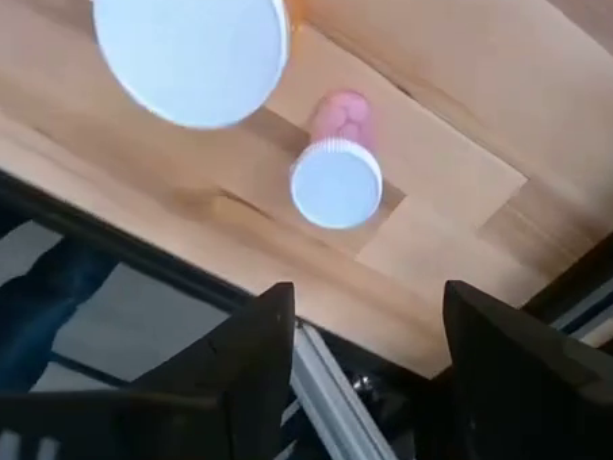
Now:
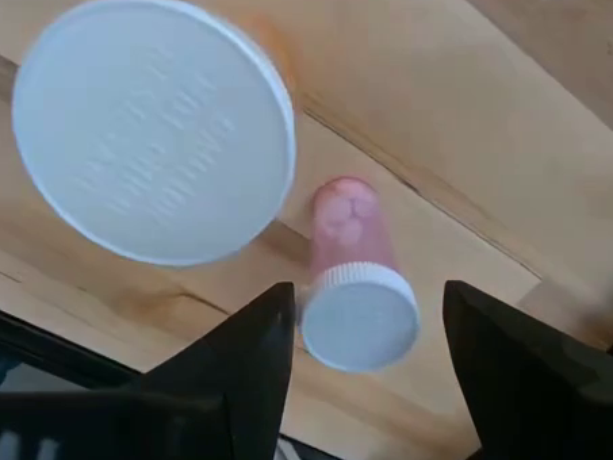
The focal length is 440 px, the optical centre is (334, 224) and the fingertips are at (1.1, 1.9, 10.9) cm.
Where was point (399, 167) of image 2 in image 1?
[396, 74]
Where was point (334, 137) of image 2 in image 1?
[339, 50]
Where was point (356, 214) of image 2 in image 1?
[350, 119]
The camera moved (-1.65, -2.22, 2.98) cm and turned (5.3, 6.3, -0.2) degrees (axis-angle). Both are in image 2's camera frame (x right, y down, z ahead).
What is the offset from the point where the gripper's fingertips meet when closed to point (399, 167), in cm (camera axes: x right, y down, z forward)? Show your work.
Same point in image 1: (396, 74)
Lens distortion: small
Corrected for the turn = (396, 74) rotated by (-5.3, -6.3, 0.2) degrees = (347, 119)
Shift in x = 347 - 399 = -52 px
Pixels from centre = 347 - 334 = 13 px
Depth = (focal length · move right - pixels from centre · move ahead) / shift = (440 · (-1.65) - 13 · 2.98) / (-52) = (-726 - 38.74) / (-52) = -764.74 / (-52) = 14.7 cm
Right of the camera = (x - centre x) · depth / focal length = (399 - 334) · 14.7 / 440 = 2.2 cm
Down from the camera = (y - centre y) · depth / focal length = (167 - 224) · 14.7 / 440 = -1.9 cm
Offset = (right, down, depth) - fingertips = (2.2, -1.9, 14.7) - (1.1, 1.9, 10.9) = (1.1, -3.8, 3.8) cm
Between the fingers? no
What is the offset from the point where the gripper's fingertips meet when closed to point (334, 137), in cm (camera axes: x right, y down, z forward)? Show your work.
Same point in image 1: (339, 50)
Lens distortion: small
Corrected for the turn = (339, 50) rotated by (-5.3, -6.3, 0.2) degrees = (292, 95)
Shift in x = 292 - 334 = -42 px
Pixels from centre = 292 - 334 = -42 px
Depth = (focal length · move right - pixels from centre · move ahead) / shift = (440 · (-1.65) - (-42) · 2.98) / (-42) = (-726 - (-125.16)) / (-42) = -600.84 / (-42) = 14.3 cm
Right of the camera = (x - centre x) · depth / focal length = (334 - 334) · 14.3 / 440 = 0.0 cm
Down from the camera = (y - centre y) · depth / focal length = (137 - 224) · 14.3 / 440 = -2.8 cm
Offset = (right, down, depth) - fingertips = (0.0, -2.8, 14.3) - (1.1, 1.9, 10.9) = (-1.1, -4.7, 3.4) cm
Between the fingers? no
